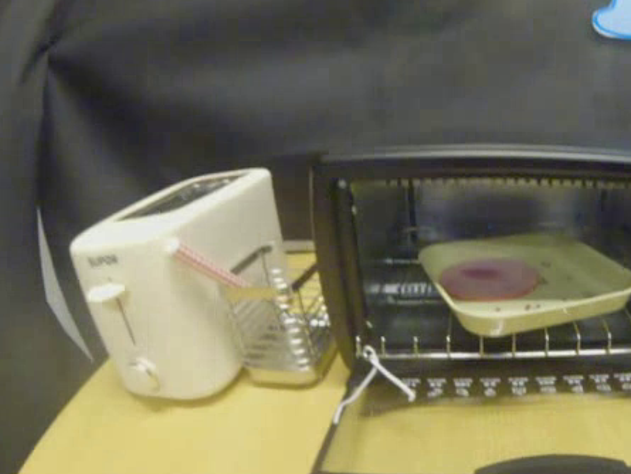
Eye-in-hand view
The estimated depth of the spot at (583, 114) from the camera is 513 mm.
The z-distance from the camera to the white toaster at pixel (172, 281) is 344 mm.
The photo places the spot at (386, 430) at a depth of 302 mm.
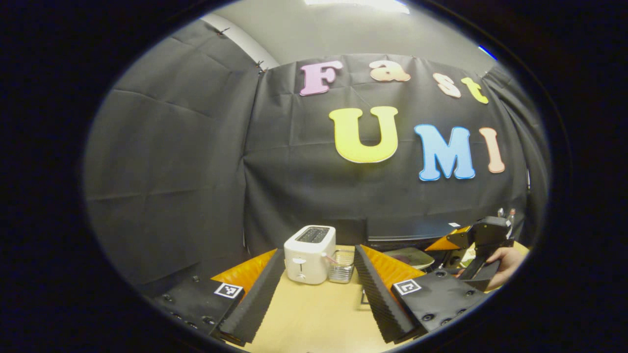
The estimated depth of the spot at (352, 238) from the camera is 717 mm.
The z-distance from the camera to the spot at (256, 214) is 870 mm.
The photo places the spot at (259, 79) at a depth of 1004 mm.
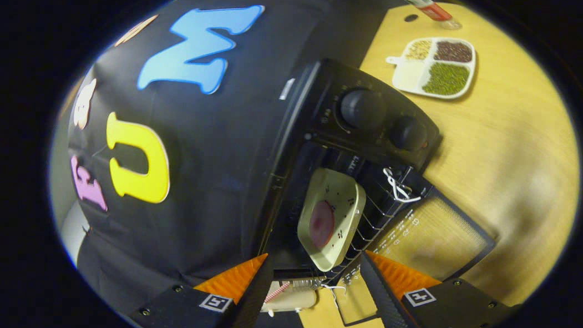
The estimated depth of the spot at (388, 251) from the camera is 193 mm.
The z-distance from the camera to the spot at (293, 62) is 356 mm.
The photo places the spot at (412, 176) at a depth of 167 mm.
